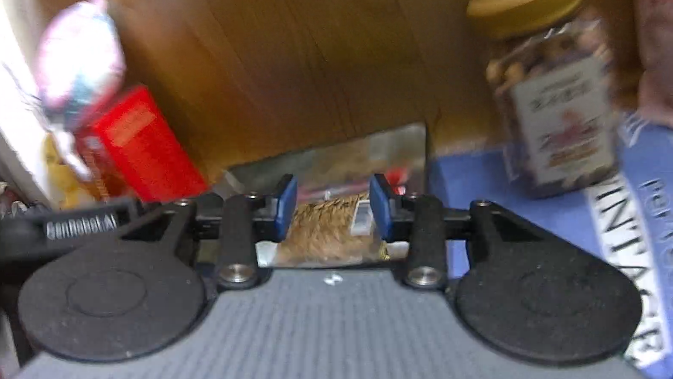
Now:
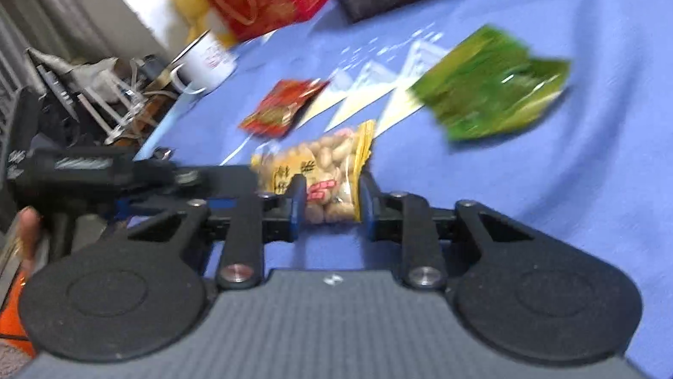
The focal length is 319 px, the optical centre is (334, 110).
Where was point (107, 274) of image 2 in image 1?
on the gripper
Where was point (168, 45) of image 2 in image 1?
[50, 197]
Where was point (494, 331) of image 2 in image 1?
on the gripper
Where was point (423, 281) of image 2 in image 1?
on the gripper
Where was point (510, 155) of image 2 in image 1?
out of view
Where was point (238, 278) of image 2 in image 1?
on the gripper
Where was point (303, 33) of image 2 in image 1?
hidden
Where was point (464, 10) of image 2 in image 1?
out of view
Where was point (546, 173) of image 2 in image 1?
out of view
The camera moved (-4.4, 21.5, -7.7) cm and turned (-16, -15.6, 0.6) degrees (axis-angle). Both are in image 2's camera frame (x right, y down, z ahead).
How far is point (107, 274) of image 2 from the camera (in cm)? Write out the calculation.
Same point in image 1: it moves with the camera, so can't triangulate
Estimated depth: about 4.8 cm
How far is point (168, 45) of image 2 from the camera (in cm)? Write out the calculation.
Same point in image 1: (50, 197)
Lens distortion: too large to triangulate
Estimated depth: about 77.4 cm
